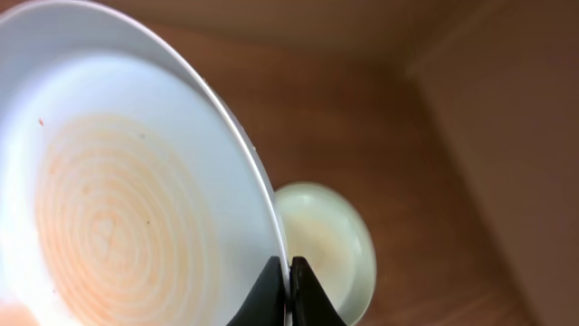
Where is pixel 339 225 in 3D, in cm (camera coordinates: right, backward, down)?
(7.4, -41.0, 8.8)

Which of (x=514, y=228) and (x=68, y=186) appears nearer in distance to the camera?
(x=68, y=186)

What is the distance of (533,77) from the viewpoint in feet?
1.73

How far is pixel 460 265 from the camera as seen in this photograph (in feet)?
1.63

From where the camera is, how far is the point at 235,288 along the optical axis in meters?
0.12

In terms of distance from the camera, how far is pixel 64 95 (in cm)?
12.6

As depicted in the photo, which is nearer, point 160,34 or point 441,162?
point 160,34

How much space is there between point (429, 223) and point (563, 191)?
0.784 ft

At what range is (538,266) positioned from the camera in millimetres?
540

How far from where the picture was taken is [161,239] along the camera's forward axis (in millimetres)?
126

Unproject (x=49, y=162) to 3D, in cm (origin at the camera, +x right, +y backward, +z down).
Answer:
(-11.2, -13.7, 0.0)

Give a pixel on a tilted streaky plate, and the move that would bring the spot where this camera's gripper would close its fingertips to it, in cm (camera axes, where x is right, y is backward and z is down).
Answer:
[118, 208], offset (-7.5, -3.5, -1.4)

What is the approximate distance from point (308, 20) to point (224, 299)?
509 mm

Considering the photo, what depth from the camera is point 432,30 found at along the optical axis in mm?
641

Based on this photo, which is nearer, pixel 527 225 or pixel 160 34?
pixel 160 34

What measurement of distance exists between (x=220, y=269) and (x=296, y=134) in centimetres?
35.1

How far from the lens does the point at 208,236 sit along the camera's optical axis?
11.8cm

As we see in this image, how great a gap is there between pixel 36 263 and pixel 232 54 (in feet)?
1.29
